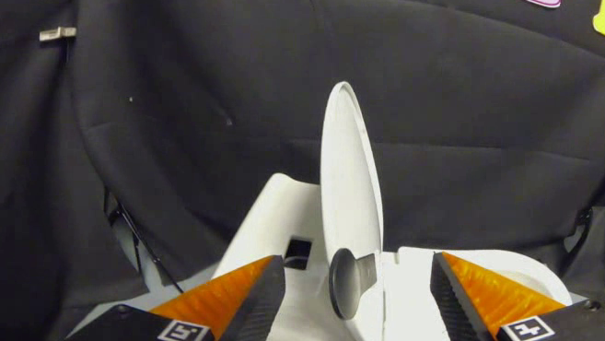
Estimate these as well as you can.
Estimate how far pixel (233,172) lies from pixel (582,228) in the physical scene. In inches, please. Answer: It comes to 56.1 in.
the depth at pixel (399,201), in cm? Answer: I'd say 83.6 cm.
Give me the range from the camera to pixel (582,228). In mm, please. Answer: Around 878 mm.
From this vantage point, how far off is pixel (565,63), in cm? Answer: 54.2 cm or so.
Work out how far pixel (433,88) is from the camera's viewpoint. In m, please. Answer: 0.645 m, roughly.
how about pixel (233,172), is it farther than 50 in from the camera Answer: Nope.
